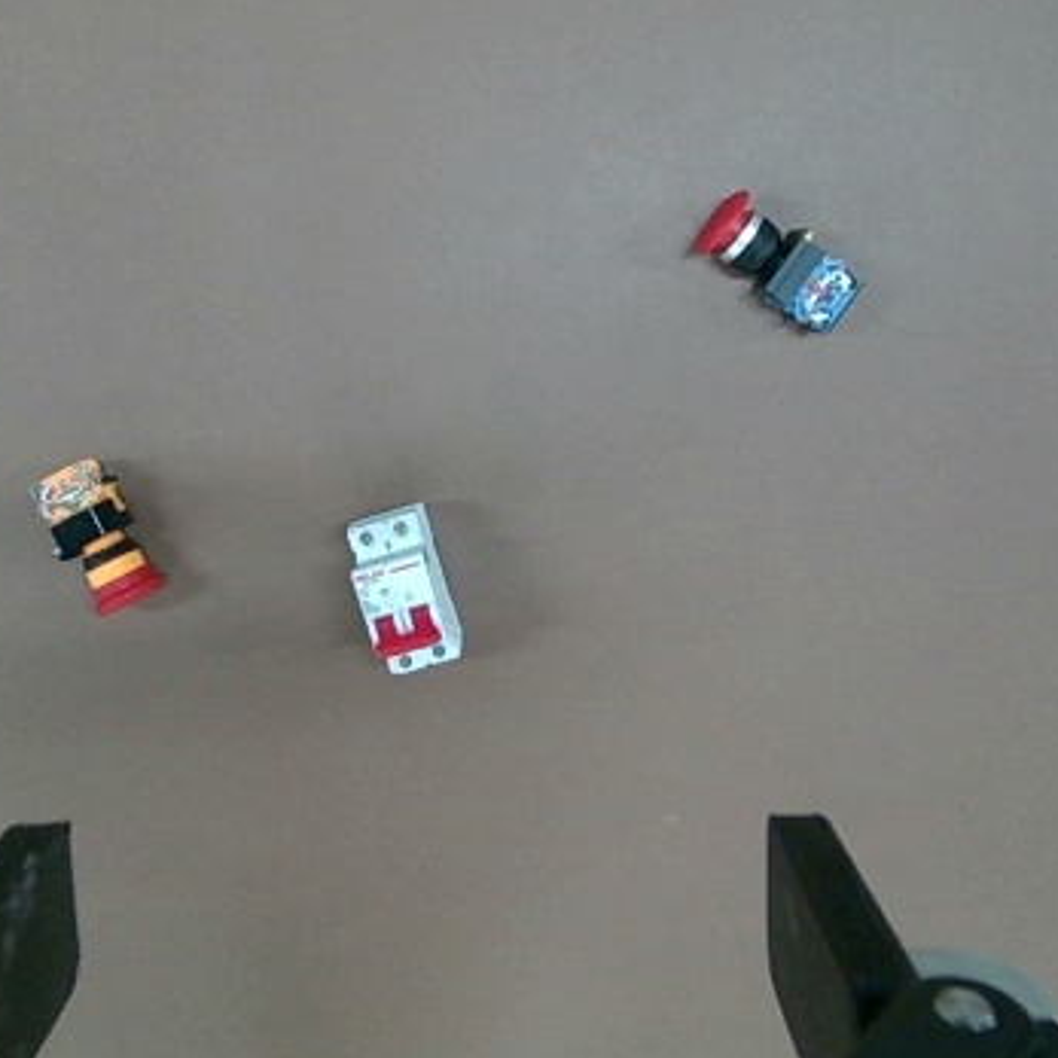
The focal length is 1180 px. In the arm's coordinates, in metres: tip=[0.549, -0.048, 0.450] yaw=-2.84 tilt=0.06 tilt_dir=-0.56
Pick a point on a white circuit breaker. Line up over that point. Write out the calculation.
White circuit breaker: at (413, 626)
Spot straight below the gripper: (502, 461)
Gap right in the image ≈ -0.042 m
Gap up in the image ≈ -0.071 m
Image right, in the arm's axes = (cos(yaw), sin(yaw)) = (cos(-2.84), sin(-2.84)) = (-0.955, -0.297)
Image up, in the arm's axes = (-sin(yaw), cos(yaw)) = (0.297, -0.955)
Move = gap right * image right + gap up * image up = -0.042 * (-0.955, -0.297) + (-0.071) * (0.297, -0.955) = (0.019, 0.080) m
New position = tip + move = (0.549, -0.048) + (0.019, 0.080) = (0.568, 0.032) m
Length of the move = sqrt(0.019^2 + 0.080^2) = 0.082 m
Lined up before the move (within 0.02 m)? 0.082 >= 0.02, so no
